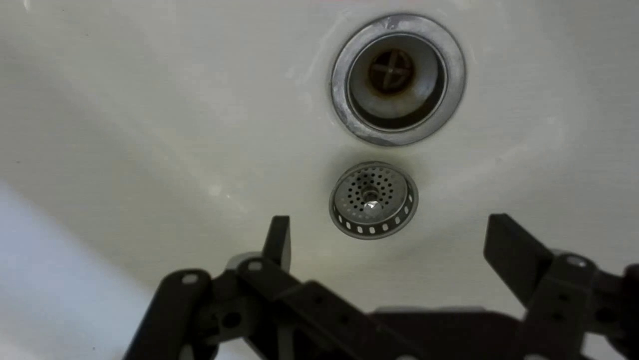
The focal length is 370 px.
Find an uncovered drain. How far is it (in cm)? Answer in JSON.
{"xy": [398, 79], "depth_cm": 32.0}
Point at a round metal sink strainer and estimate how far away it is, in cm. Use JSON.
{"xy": [373, 195], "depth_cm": 35.4}
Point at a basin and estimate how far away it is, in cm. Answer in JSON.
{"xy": [176, 139], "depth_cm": 34.4}
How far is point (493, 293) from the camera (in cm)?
40.2
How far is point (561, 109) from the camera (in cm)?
31.8
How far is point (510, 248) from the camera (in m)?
0.14
